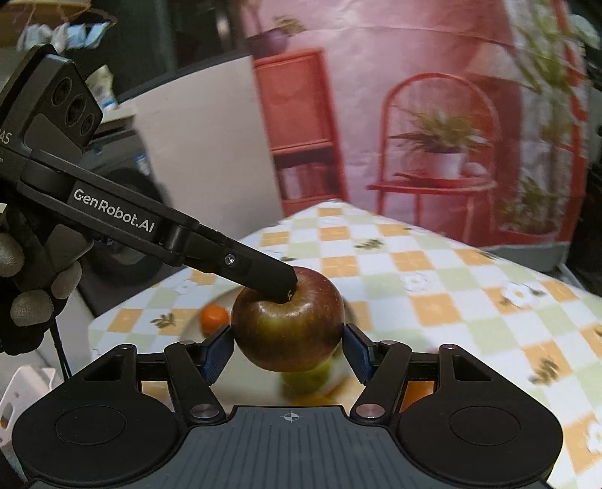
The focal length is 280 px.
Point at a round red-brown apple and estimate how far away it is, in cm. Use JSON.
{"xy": [295, 335], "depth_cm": 12.0}
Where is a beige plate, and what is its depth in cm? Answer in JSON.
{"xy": [245, 384], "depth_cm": 25.7}
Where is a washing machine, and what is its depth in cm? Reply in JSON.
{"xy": [116, 272], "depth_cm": 90.9}
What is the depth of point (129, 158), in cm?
100.8
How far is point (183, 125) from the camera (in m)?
1.067
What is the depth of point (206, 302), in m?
0.393
